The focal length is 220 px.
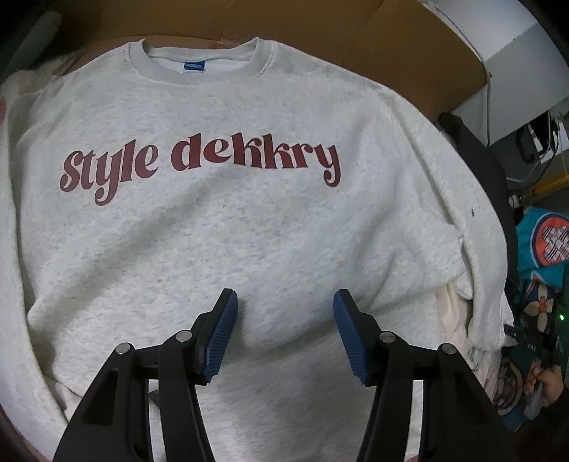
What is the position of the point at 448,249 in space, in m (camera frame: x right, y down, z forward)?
(0.195, 0.012, 0.210)

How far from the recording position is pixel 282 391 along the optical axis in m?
0.146

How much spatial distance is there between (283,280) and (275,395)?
0.096 meters

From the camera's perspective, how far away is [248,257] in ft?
0.524

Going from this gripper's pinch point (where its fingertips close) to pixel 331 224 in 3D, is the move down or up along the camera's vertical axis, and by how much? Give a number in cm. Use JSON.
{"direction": "up", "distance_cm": 4.8}

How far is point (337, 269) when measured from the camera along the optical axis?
0.171 meters

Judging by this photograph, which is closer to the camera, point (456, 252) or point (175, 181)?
point (175, 181)

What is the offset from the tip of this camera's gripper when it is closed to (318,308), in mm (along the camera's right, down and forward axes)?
(25, 18, 30)

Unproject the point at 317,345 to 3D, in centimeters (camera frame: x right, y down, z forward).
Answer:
(2.7, 8.7, 16.5)

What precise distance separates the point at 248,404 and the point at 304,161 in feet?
0.718

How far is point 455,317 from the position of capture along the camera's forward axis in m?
0.227

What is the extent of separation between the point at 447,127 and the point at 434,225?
0.722 ft

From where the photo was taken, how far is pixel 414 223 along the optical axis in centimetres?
21.5

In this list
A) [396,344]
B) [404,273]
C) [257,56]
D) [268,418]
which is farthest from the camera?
[257,56]

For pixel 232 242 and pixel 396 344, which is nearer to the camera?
pixel 396 344

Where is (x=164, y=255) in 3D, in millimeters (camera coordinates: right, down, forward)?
(-88, 11, 144)

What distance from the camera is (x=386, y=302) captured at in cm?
18.1

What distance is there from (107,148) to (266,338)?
217 millimetres

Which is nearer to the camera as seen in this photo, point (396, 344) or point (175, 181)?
point (396, 344)

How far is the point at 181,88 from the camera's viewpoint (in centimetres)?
18.2

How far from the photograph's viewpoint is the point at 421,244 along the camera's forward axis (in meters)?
0.205

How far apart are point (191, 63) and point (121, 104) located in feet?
0.357

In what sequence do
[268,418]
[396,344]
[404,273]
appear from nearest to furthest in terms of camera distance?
[396,344]
[268,418]
[404,273]

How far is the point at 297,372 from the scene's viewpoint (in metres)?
0.154

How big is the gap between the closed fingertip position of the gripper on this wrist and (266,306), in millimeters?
29

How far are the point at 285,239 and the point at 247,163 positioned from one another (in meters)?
0.071

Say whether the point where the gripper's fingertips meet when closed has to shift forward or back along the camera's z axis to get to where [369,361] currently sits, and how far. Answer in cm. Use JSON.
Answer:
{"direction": "back", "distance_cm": 6.3}
